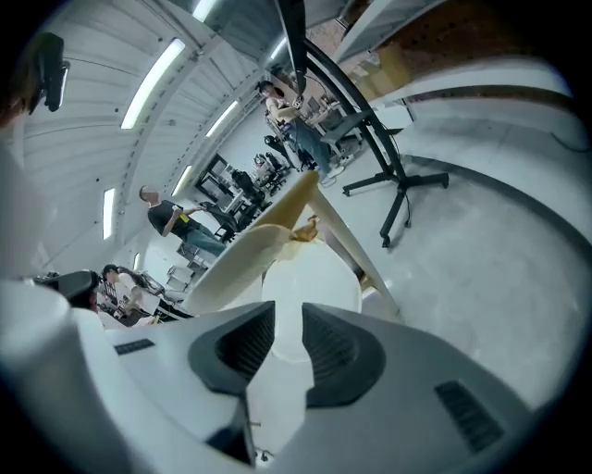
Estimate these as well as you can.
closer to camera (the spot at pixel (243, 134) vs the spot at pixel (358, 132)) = spot at pixel (358, 132)
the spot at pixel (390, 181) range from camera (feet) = 3.1
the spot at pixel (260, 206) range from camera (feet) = 9.8
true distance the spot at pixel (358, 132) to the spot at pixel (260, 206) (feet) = 7.8
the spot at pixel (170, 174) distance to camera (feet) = 10.5
